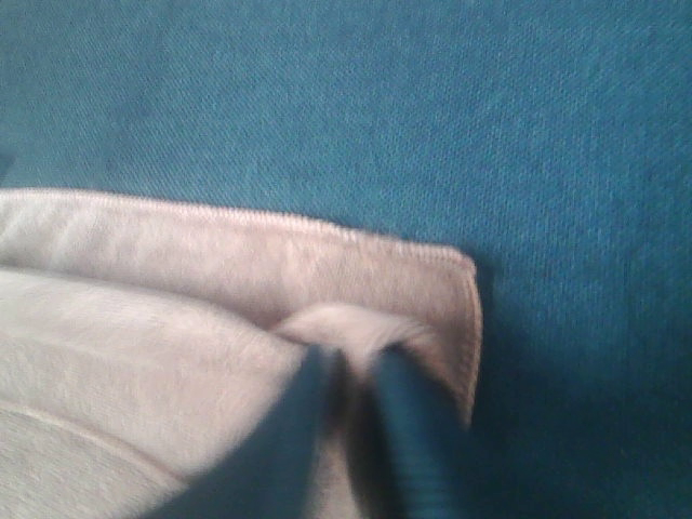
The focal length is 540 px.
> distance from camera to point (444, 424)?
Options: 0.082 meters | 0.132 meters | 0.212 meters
0.082 meters
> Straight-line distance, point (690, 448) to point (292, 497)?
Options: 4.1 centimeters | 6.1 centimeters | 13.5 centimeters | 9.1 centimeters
9.1 centimeters
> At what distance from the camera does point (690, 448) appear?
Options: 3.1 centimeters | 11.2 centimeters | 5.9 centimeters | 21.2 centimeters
11.2 centimeters
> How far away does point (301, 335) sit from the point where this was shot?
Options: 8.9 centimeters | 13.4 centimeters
13.4 centimeters
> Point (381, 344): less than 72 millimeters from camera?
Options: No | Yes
No
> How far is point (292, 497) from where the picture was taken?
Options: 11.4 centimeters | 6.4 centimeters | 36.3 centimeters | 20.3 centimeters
6.4 centimeters
